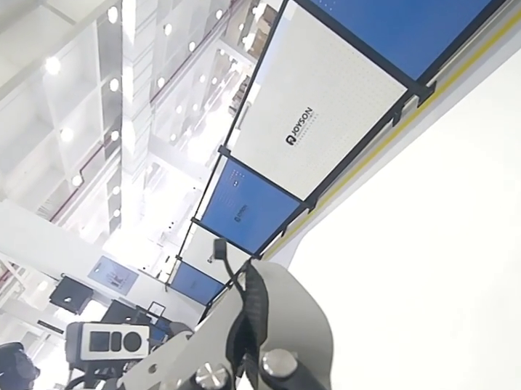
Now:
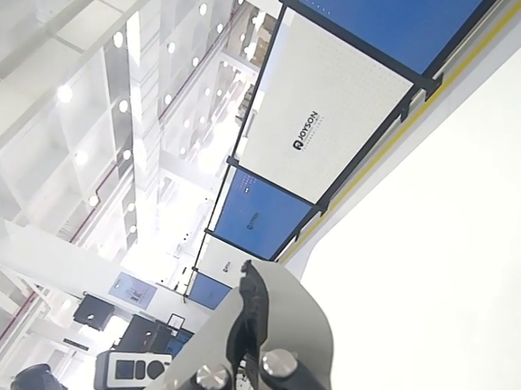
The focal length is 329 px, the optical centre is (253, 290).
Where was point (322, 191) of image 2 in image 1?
[311, 188]
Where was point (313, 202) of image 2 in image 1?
[302, 198]
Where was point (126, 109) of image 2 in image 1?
[116, 88]
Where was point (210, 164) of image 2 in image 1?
[200, 153]
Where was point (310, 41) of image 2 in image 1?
[310, 36]
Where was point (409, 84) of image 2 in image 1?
[403, 89]
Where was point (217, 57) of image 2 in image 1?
[214, 44]
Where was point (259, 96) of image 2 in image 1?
[255, 88]
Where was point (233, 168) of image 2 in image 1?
[224, 159]
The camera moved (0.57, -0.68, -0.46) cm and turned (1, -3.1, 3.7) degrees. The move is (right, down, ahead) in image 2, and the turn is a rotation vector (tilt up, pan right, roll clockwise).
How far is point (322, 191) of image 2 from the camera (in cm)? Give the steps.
Same point in image 1: (311, 188)
Lens distortion: small
Corrected for the turn = (311, 188) rotated by (-1, 3.1, -3.7) degrees = (323, 189)
Disparity in y = 189 − 191 = -2 px, too small to triangulate
Depth ≈ 300.6 cm
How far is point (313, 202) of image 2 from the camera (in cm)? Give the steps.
Same point in image 1: (302, 198)
Lens distortion: small
Corrected for the turn = (302, 198) rotated by (-1, 3.1, -3.7) degrees = (314, 200)
Disparity in y = 200 − 202 = -2 px, too small to triangulate
Depth ≈ 315.3 cm
